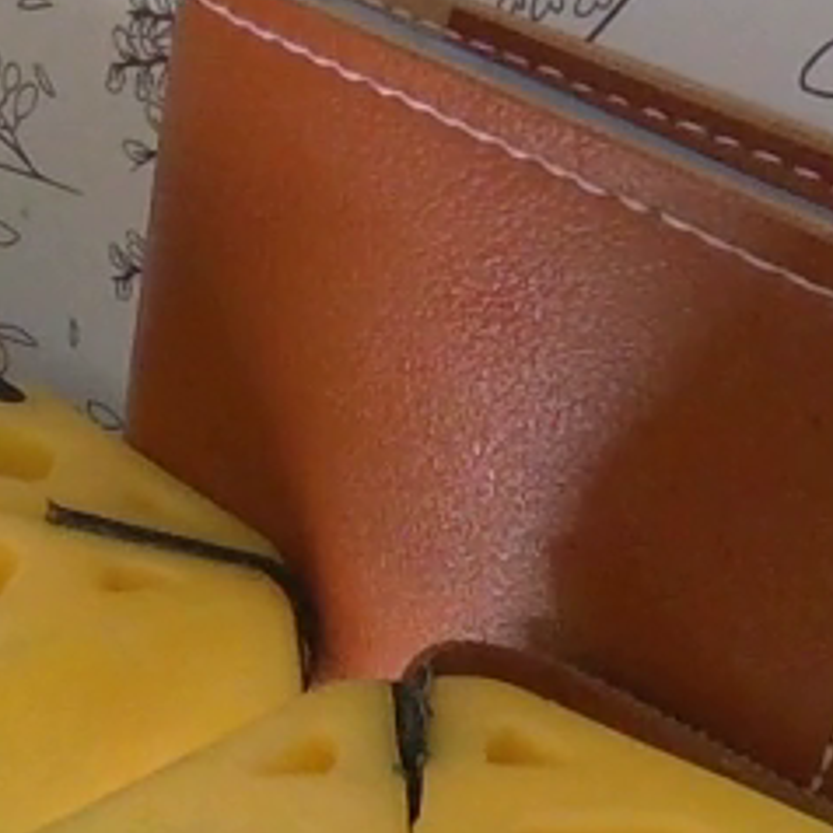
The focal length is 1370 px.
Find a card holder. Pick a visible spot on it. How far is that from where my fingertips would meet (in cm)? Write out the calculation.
Where the fingertips would meet: pixel (409, 750), depth ≈ 9.3 cm
Card holder: pixel (586, 369), depth ≈ 9.3 cm
Ahead = object depth − fingertip depth = 9.3 − 9.3 = 0.0 cm
Right of the fingertips ≈ 1.2 cm
Down from the fingertips ≈ -2.6 cm
Straight-line distance = √(ahead² + right² + down²) = √(0.0² + 1.2² + (-2.6)²) = 2.9 cm
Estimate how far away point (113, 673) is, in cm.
10.0
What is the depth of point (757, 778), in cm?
8.9
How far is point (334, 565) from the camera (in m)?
0.113
